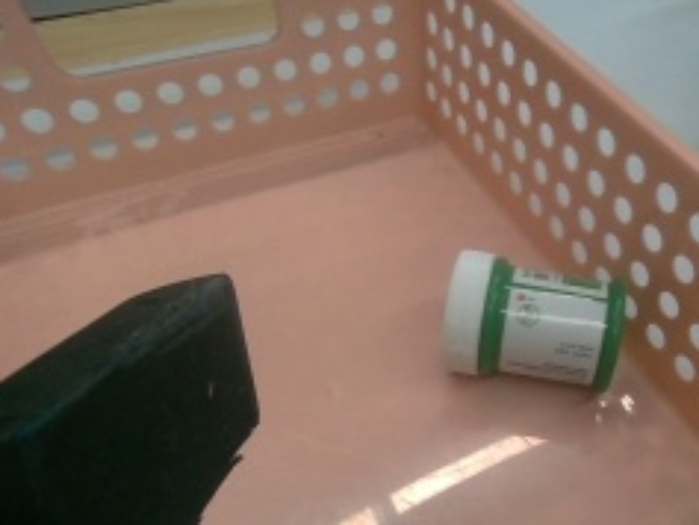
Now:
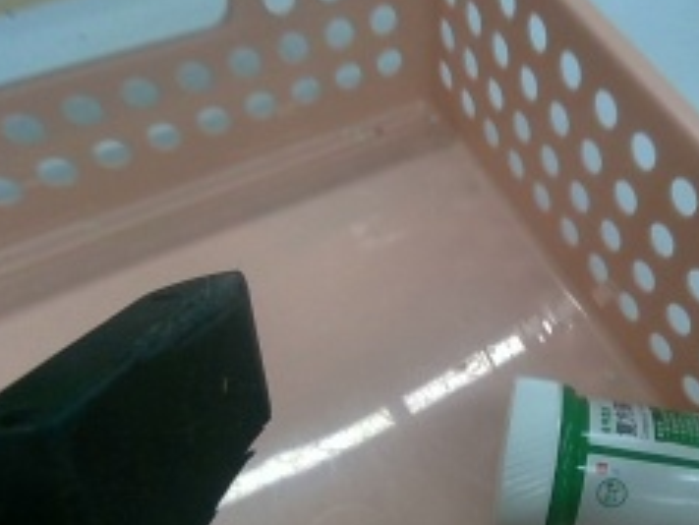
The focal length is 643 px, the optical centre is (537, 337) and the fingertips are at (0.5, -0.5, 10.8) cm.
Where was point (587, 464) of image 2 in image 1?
[508, 305]
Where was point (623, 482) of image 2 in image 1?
[536, 306]
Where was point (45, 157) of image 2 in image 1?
[141, 128]
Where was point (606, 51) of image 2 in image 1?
[553, 54]
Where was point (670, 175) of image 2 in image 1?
[597, 128]
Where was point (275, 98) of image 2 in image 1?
[304, 101]
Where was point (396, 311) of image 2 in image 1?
[383, 245]
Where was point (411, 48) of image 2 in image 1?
[406, 74]
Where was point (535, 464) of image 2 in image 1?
[468, 305]
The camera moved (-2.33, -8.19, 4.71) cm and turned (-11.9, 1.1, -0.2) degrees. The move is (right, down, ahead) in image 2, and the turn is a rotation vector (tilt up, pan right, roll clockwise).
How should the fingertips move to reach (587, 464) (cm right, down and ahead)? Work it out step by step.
Same point in image 1: (508, 305)
Lens distortion: small
With the camera's turn undone = (508, 305) rotated by (11.9, -1.1, 0.2) degrees = (495, 167)
Shift in y = 167 - 464 = -297 px
Pixels from centre = 167 - 337 = -170 px
Depth = (focal length * move down - pixels from centre * move ahead) / shift = (643 * (-8.19) - (-170) * 4.71) / (-297) = (-5266.17 - (-800.7)) / (-297) = -4465.47 / (-297) = 15.0 cm
Right of the camera = (x - centre x) * depth / focal length = (587 - 537) * 15.0 / 643 = 1.2 cm
Down from the camera = (y - centre y) * depth / focal length = (464 - 337) * 15.0 / 643 = 3.0 cm
From the fingertips = (right, down, depth) - fingertips = (1.2, 3.0, 15.0) - (0.5, -0.5, 10.8) = (0.7, 3.5, 4.2) cm
Would the fingertips close on that exact spot? no
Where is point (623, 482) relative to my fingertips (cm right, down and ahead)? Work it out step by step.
Same point in image 1: (536, 306)
Lens distortion: small
With the camera's turn undone = (536, 306) rotated by (11.9, -1.1, 0.2) degrees = (524, 169)
Shift in y = 169 - 482 = -313 px
Pixels from centre = 169 - 337 = -168 px
Depth = (focal length * move down - pixels from centre * move ahead) / shift = (643 * (-8.19) - (-168) * 4.71) / (-313) = (-5266.17 - (-791.28)) / (-313) = -4474.89 / (-313) = 14.3 cm
Right of the camera = (x - centre x) * depth / focal length = (623 - 537) * 14.3 / 643 = 1.9 cm
Down from the camera = (y - centre y) * depth / focal length = (482 - 337) * 14.3 / 643 = 3.2 cm
From the fingertips = (right, down, depth) - fingertips = (1.9, 3.2, 14.3) - (0.5, -0.5, 10.8) = (1.4, 3.7, 3.5) cm
Would the fingertips close on that exact spot? no
